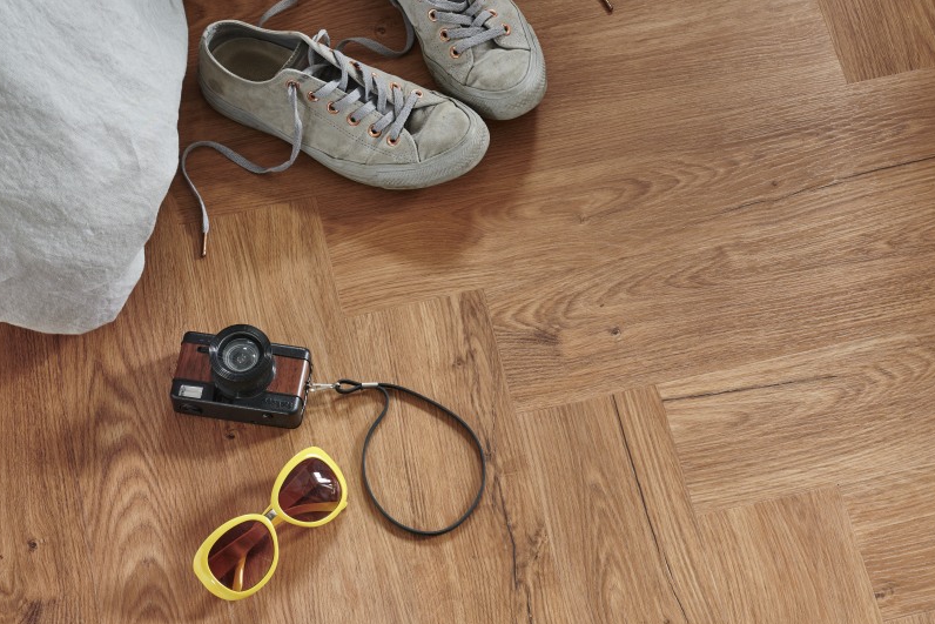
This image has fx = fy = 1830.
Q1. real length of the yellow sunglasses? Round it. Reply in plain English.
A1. Estimated 16 cm.

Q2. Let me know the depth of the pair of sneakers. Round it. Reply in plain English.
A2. 174 cm or so.

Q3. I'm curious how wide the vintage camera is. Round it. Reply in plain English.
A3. Around 12 cm across.

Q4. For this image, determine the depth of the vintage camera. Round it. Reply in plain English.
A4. 163 cm or so.

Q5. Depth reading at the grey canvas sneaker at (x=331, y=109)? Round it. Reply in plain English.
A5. 173 cm.

